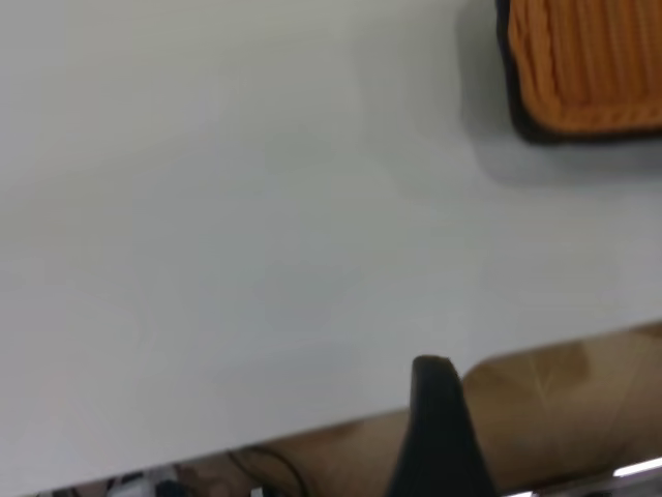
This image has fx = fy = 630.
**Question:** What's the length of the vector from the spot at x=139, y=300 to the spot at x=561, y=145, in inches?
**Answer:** 14.5 inches.

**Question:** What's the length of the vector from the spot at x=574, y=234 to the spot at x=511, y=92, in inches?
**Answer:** 4.9 inches.

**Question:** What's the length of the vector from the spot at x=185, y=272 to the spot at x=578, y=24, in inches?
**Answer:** 14.5 inches.

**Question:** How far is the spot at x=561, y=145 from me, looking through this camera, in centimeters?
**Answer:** 53.2 centimeters.

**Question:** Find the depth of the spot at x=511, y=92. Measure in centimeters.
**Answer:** 50.1 centimeters.

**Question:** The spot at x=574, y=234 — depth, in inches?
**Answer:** 20.4 inches.

